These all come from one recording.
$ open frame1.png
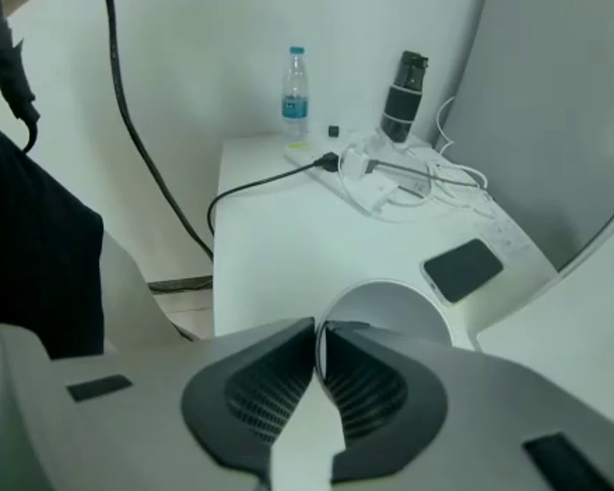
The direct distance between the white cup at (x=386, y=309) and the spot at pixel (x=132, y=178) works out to 73cm.
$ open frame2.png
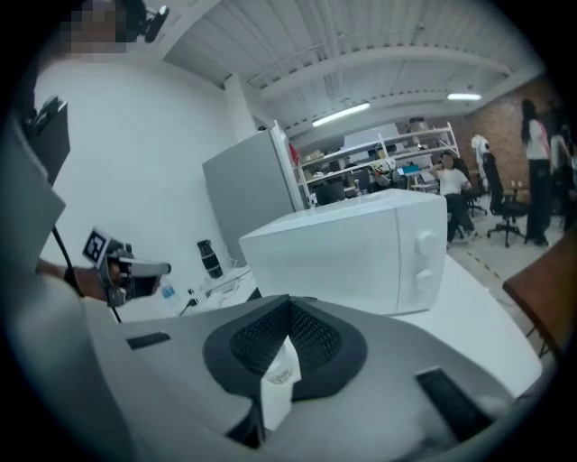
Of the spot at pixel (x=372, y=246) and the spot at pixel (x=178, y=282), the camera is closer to the spot at pixel (x=372, y=246).
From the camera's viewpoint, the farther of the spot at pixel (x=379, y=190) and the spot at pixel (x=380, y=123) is the spot at pixel (x=380, y=123).
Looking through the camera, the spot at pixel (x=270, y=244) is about 31cm away.
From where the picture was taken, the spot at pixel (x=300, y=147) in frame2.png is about 300cm away.
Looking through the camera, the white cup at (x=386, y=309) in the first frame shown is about 14cm away.
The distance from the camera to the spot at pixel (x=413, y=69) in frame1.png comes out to 39cm.
